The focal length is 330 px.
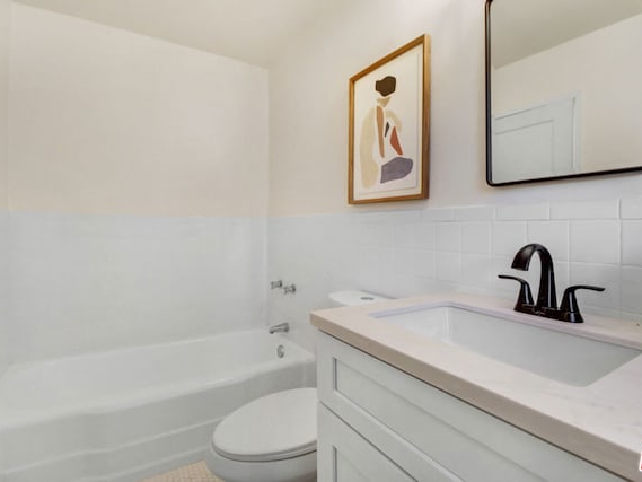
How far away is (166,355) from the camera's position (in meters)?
2.22

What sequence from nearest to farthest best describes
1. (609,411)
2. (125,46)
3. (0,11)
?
(609,411), (0,11), (125,46)

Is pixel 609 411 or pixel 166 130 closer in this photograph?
pixel 609 411

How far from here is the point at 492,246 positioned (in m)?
1.03

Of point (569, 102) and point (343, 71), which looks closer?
point (569, 102)

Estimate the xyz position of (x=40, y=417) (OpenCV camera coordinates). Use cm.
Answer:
(-118, 74, 143)

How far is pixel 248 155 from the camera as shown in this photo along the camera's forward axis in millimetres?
2581

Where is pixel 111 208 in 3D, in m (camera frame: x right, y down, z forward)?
(-1.32, -0.21, 2.13)

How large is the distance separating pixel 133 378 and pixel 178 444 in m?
0.67

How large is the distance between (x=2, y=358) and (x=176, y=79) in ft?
6.29

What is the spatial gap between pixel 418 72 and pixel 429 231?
630 mm

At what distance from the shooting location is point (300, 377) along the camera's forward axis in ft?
6.34

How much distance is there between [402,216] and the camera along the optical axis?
1.38 metres

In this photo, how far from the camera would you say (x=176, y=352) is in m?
2.25

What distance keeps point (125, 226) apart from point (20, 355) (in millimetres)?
891

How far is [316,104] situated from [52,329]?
2.05 meters

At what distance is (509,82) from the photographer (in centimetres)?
99

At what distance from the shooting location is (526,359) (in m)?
0.80

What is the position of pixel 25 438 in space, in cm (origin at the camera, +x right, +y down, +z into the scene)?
(-121, 81, 140)

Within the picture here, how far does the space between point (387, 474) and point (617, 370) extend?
0.43 meters

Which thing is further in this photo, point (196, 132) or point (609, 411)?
point (196, 132)

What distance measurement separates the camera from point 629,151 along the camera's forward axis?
748mm

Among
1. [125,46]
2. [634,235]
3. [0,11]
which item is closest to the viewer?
[634,235]
